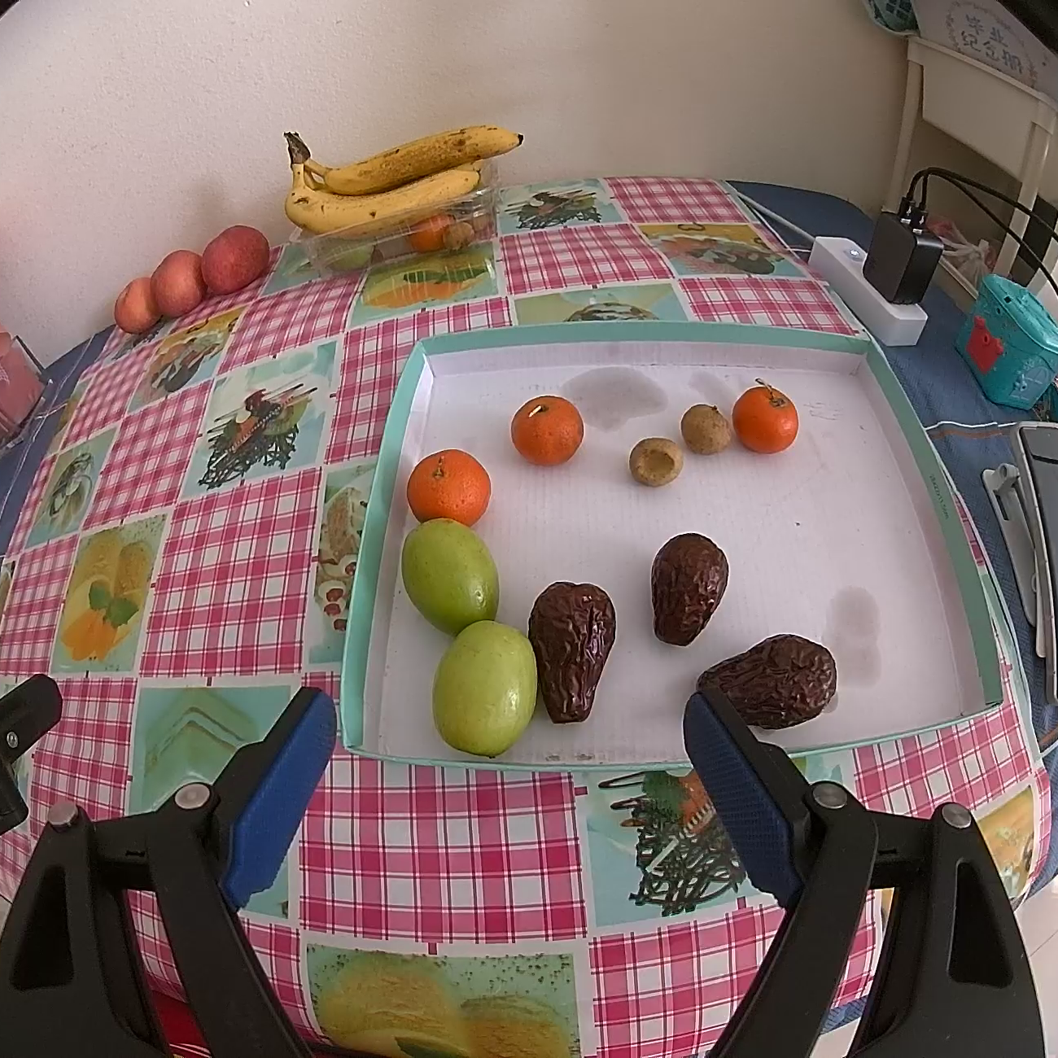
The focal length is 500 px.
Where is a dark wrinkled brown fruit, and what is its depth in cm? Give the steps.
Position in the image: (574, 618)
Endpoints: (572, 583), (572, 722)
Span in pixels = 722 − 583 = 139 px
Actual span ≈ 5.4 cm
Depth = focal length × actual span / span in pixels = 500 × 5.4 / 139 = 19.4 cm
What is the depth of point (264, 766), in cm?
7.6
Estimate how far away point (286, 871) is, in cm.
18.0
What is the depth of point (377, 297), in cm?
35.4
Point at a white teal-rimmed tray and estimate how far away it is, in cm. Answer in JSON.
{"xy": [841, 534], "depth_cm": 21.4}
